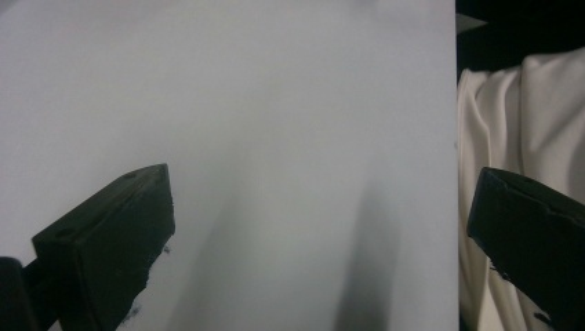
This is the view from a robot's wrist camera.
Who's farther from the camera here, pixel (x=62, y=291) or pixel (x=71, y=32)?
pixel (x=71, y=32)
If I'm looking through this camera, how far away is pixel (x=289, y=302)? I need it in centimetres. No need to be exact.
about 11 centimeters
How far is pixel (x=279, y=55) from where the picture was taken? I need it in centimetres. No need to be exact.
about 18 centimeters
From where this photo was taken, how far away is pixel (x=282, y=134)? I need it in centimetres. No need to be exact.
about 15 centimeters
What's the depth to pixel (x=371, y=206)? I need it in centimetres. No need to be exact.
about 14 centimeters
